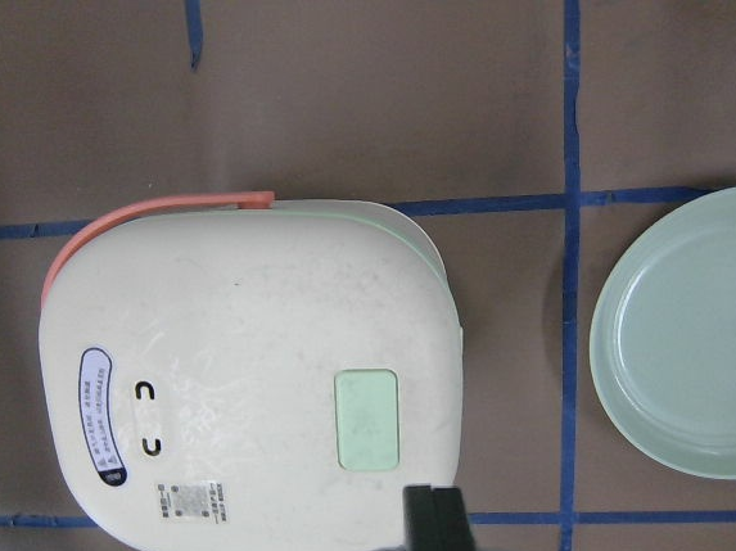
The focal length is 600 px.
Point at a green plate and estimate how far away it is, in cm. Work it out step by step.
Pixel: (695, 324)
Endpoints: (692, 202), (692, 473)
Size in pixels = 473 - 202 = 271 px
True size ≈ 19.1 cm
Depth = focal length · true size / size in pixels = 600 · 19.1 / 271 = 42.3 cm
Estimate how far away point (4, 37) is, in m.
0.405
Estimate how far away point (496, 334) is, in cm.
42.8
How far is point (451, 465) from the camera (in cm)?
26.6
